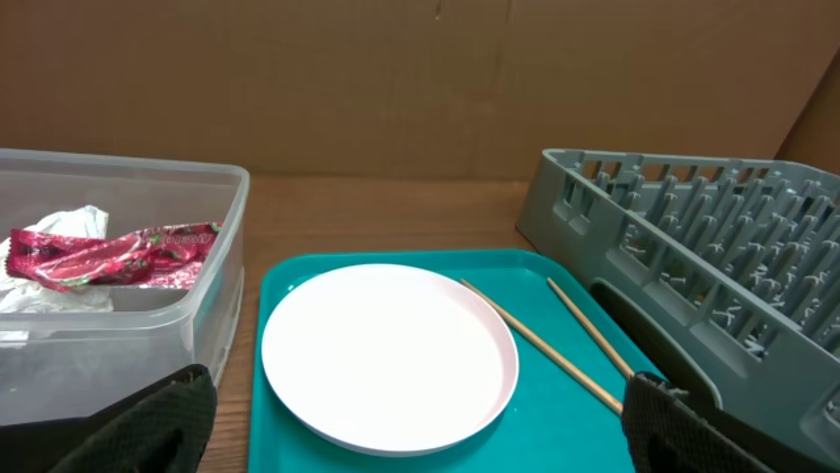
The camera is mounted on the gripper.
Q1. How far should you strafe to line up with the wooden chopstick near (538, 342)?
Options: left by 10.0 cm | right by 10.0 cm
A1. right by 10.0 cm

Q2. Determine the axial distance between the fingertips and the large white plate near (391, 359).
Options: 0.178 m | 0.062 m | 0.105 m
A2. 0.178 m

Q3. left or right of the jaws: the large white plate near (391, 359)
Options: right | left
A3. left

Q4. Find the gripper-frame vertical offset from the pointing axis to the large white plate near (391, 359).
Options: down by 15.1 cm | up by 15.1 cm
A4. down by 15.1 cm

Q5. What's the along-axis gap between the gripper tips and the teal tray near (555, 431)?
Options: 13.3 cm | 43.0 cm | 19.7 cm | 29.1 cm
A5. 13.3 cm

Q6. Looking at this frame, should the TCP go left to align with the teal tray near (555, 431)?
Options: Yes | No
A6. No

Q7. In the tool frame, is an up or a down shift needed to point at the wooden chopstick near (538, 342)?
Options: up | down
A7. down

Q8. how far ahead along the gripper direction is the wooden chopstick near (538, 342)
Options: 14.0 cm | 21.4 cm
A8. 21.4 cm

